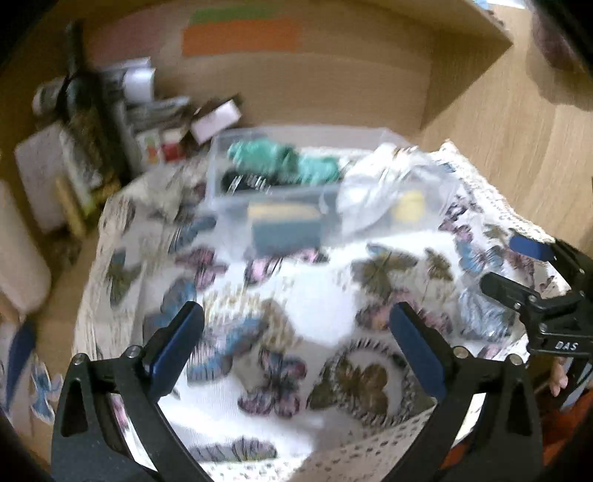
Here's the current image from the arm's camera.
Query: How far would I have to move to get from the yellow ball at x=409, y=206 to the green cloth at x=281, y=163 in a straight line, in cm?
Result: about 13.4 cm
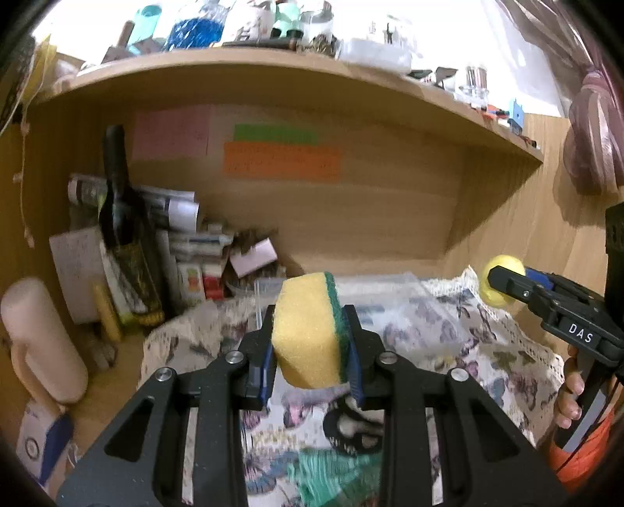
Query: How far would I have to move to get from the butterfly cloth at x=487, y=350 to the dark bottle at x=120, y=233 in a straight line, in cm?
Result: about 55.7 cm
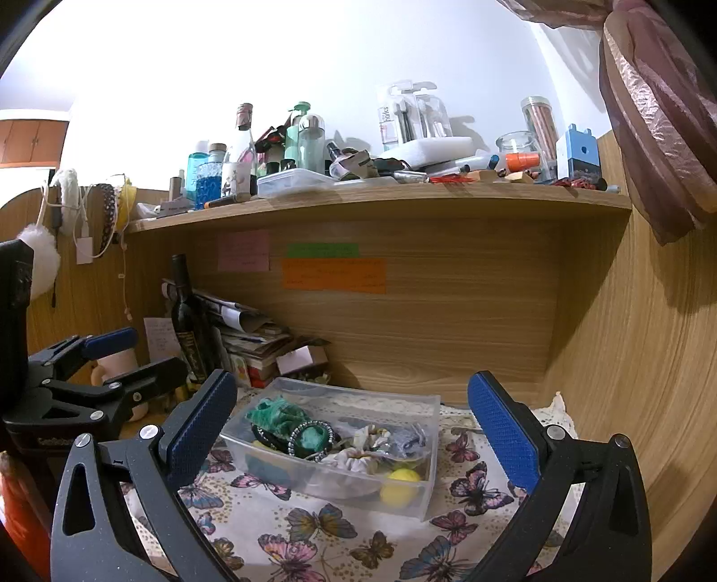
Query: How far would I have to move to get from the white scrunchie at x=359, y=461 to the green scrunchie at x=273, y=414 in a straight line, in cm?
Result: about 12.3 cm
